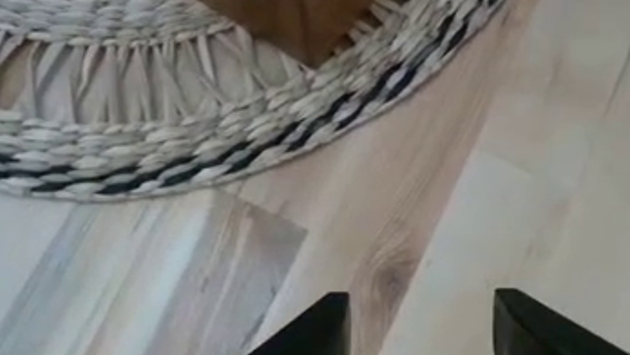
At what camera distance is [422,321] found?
0.691 feet

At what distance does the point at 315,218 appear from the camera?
228mm

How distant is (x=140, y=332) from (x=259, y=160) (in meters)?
0.08

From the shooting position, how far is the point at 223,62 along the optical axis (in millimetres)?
252

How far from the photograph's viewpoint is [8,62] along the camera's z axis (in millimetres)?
258

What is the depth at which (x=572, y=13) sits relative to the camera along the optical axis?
0.824 feet

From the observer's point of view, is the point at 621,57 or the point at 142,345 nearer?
the point at 142,345

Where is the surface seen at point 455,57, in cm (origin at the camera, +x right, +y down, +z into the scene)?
(6.0, -5.1, 24.8)

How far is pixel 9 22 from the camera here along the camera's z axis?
0.865 ft

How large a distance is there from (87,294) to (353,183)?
10.8cm

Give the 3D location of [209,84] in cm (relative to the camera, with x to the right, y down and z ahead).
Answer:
(-4.2, -3.8, 24.8)

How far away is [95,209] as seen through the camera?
23.6 cm

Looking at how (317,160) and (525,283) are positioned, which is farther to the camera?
(317,160)

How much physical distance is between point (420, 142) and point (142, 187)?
111 millimetres

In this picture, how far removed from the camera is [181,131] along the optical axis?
0.786ft

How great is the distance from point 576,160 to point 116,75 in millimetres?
190

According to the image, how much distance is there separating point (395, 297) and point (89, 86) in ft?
0.49

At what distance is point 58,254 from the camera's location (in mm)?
230

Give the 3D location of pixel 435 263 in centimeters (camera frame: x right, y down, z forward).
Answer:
(4.6, 3.3, 21.8)

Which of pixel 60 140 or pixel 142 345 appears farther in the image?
pixel 60 140
